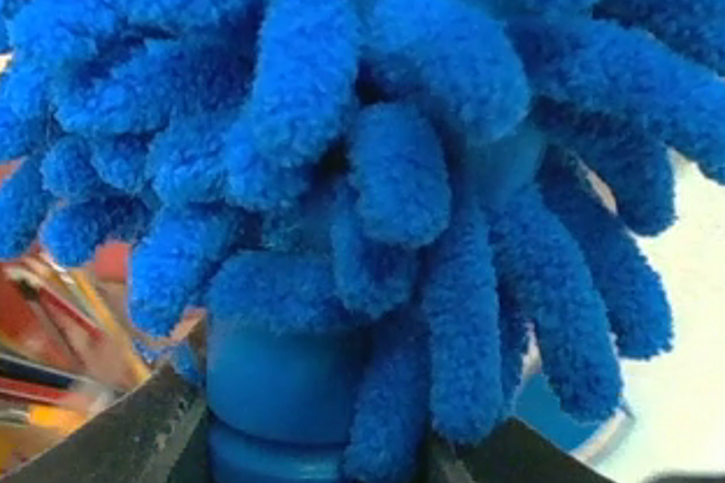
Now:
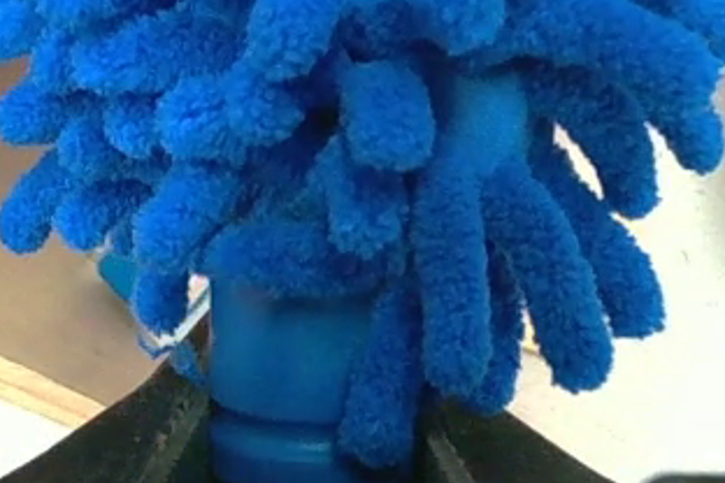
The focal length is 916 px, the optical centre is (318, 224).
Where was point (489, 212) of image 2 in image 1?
moved
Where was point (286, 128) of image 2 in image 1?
moved
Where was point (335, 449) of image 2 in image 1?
moved
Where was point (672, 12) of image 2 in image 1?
moved
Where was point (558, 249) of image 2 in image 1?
moved
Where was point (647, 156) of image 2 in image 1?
moved
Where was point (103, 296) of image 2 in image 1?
hidden
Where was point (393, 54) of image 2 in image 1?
moved
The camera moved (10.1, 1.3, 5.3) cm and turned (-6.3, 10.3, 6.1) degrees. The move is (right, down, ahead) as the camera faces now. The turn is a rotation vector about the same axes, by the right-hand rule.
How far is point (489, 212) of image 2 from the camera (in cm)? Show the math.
In image 1: it moved, so can't triangulate
Estimated depth ~ 9.7 cm
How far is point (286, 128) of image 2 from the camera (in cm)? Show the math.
In image 1: it moved, so can't triangulate
Estimated depth ~ 9.0 cm
